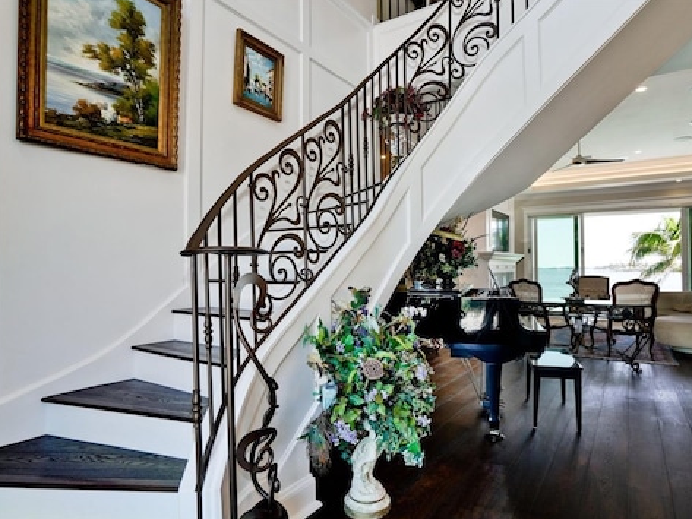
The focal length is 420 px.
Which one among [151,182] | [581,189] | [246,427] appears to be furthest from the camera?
[581,189]

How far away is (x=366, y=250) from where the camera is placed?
8.11 ft

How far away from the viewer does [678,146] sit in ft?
22.6

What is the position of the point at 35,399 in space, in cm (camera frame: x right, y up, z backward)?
(-148, -68, -222)

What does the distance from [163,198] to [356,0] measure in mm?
3117

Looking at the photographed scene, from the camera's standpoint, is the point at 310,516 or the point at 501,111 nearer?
the point at 310,516

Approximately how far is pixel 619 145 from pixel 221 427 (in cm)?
778

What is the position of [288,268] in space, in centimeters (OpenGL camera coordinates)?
(-37, -6, -288)

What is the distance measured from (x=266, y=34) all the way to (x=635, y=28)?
2625 mm

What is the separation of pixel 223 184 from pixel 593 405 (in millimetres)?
3443

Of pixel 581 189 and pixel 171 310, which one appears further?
pixel 581 189

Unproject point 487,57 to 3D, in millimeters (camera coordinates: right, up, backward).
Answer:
(972, 1373, -2785)

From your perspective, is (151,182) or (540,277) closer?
(151,182)

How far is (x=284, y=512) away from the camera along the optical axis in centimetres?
168

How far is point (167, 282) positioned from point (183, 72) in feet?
4.51

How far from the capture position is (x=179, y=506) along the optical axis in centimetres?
163

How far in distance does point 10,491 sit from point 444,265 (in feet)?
12.2

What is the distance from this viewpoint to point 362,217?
2798mm

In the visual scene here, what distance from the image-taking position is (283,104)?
360 cm

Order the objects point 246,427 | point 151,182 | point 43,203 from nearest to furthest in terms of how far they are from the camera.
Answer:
point 246,427
point 43,203
point 151,182

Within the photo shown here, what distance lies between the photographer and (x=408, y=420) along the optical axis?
76.3 inches

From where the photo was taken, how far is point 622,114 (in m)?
5.40

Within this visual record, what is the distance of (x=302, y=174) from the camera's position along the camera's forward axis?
221 cm
